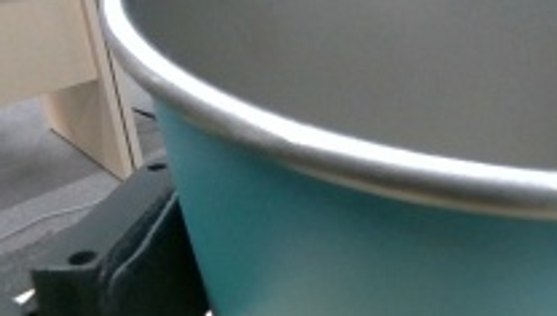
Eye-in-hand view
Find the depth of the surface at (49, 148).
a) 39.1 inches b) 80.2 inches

b

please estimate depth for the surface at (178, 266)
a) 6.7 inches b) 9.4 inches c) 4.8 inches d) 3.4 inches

d

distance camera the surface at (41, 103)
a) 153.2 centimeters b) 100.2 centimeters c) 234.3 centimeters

c

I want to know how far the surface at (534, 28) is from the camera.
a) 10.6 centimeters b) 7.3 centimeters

a

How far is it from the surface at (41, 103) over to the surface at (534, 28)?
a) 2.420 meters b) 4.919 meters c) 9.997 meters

a

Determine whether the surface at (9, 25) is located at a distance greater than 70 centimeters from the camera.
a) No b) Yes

b

